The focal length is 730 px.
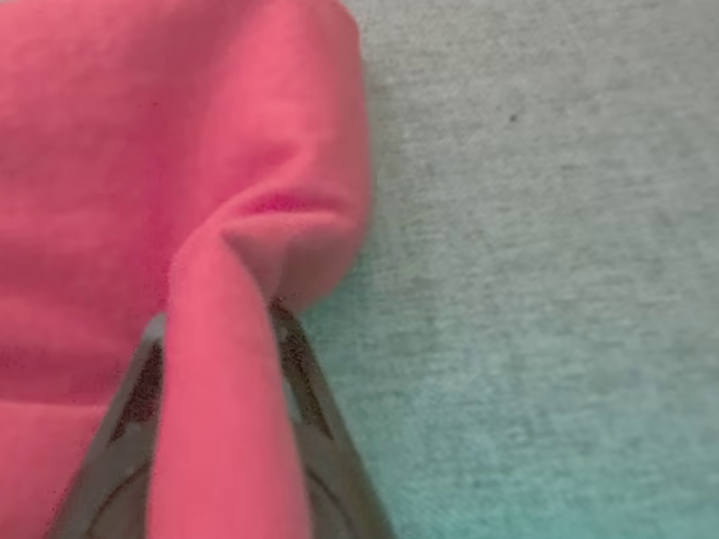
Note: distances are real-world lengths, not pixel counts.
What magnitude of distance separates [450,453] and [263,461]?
0.035 m

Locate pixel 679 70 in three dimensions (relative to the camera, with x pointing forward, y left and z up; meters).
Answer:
(0.140, -0.055, 0.035)

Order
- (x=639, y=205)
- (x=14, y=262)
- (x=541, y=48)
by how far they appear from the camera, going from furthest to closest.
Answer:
(x=541, y=48) > (x=639, y=205) > (x=14, y=262)

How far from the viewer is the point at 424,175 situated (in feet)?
0.404

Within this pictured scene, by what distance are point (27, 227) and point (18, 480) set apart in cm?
3.5

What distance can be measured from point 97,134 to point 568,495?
0.078 m

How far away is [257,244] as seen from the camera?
92 millimetres

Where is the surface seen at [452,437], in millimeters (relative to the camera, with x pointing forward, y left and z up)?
(98, -11, -22)

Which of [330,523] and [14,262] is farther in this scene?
[14,262]

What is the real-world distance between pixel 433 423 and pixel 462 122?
0.184ft

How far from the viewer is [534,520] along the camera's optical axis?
0.093 metres

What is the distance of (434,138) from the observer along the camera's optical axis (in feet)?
0.421

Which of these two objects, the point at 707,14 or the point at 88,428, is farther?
the point at 707,14

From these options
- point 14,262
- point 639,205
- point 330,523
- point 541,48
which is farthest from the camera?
point 541,48

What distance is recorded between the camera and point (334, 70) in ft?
0.361

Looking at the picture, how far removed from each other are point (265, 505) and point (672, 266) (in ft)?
0.246

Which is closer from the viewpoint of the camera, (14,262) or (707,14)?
(14,262)

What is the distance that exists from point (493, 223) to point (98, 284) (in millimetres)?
60

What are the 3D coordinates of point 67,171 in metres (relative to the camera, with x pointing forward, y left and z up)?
(0.098, 0.041, 0.014)

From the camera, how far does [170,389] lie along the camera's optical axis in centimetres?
7.7

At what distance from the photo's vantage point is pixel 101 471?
7.1 centimetres

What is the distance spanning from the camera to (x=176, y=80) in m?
0.106

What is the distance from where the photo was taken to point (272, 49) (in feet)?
0.354
